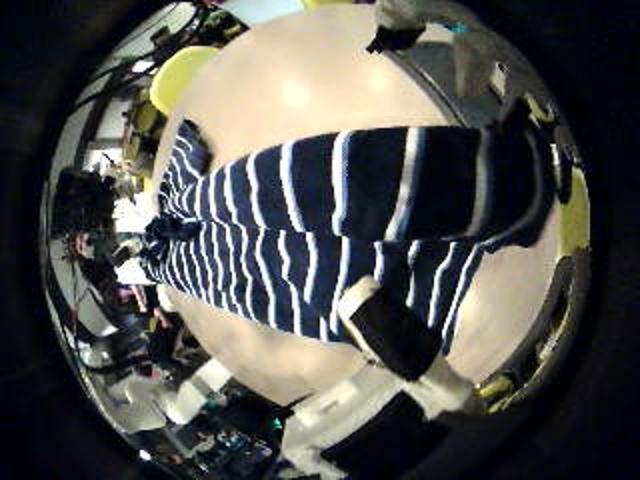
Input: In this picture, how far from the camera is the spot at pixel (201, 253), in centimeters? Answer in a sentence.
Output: The z-distance from the camera to the spot at pixel (201, 253) is 18.9 cm.
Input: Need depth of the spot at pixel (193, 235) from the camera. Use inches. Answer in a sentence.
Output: Relative to the camera, the spot at pixel (193, 235) sits at a depth of 7.2 in.
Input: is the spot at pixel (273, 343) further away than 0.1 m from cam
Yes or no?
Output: Yes.
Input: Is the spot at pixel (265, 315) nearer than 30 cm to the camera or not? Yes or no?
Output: Yes.
